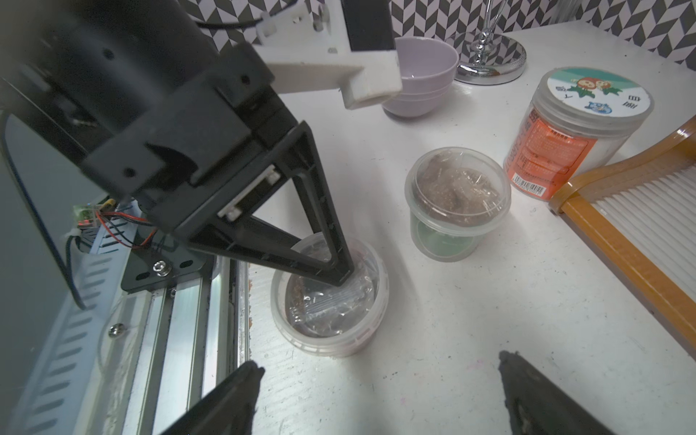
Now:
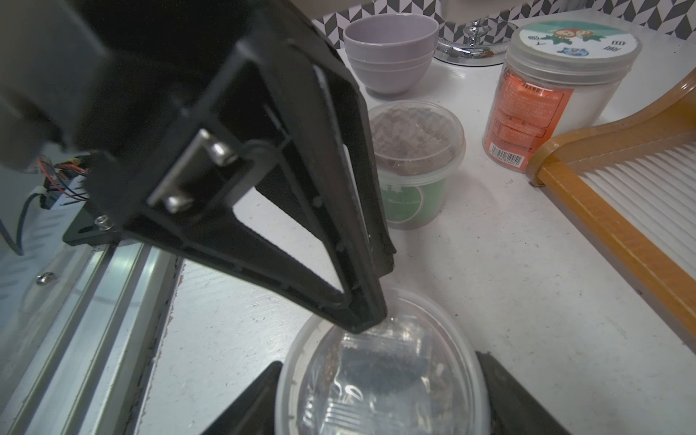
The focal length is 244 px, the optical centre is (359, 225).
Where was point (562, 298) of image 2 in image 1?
[591, 320]
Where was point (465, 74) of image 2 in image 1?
[476, 93]
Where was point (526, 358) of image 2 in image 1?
[570, 377]
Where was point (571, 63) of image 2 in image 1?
[597, 120]
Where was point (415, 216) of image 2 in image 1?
[461, 253]
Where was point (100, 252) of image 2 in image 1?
[160, 298]
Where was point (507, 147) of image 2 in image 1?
[531, 179]
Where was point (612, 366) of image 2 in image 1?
[637, 378]
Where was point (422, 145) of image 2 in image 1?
[475, 195]
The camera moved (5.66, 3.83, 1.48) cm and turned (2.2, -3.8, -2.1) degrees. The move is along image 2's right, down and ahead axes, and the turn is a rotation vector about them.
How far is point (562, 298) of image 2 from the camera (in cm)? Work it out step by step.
In image 1: (591, 320)
Lens distortion: small
Without the rotation = (591, 320) rotated by (-2.2, 3.8, 2.1) degrees = (624, 348)
Shift in x = 624 − 562 = 62 px
Pixels from centre = 624 − 359 = 265 px
Depth = (focal length × move right − pixels from centre × move ahead) / shift = (244 × 5.66 − 265 × 1.48) / 62 = (1381.04 − 392.2) / 62 = 988.84 / 62 = 15.9 cm
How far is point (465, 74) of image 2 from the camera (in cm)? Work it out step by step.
In image 1: (476, 93)
Lens distortion: small, but non-square pixels can throw off triangulation
Estimated depth ≈ 35.7 cm
